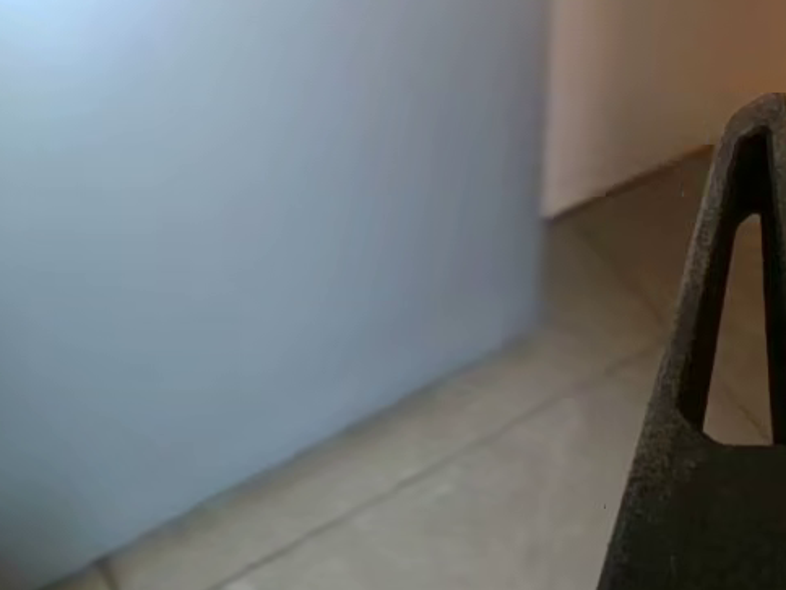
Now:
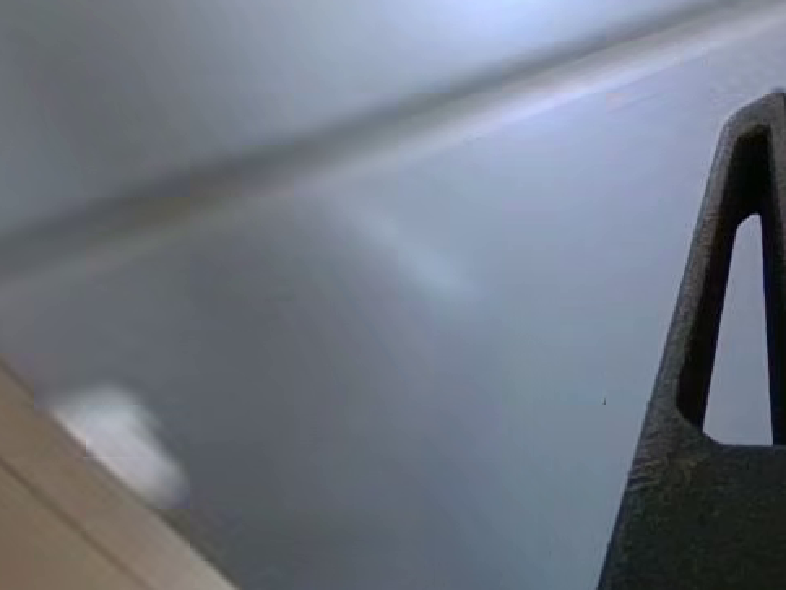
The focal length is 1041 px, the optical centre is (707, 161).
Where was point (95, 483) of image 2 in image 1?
out of view
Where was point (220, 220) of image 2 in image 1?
out of view
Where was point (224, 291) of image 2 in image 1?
out of view
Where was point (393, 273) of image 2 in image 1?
out of view
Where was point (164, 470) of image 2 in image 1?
out of view
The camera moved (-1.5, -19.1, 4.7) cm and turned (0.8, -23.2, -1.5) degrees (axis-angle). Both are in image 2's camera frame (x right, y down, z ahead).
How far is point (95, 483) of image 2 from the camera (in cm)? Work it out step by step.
In image 1: out of view, so can't triangulate
Depth ≈ 72.3 cm
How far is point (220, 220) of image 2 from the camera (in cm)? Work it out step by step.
In image 1: out of view, so can't triangulate
Depth ≈ 51.8 cm
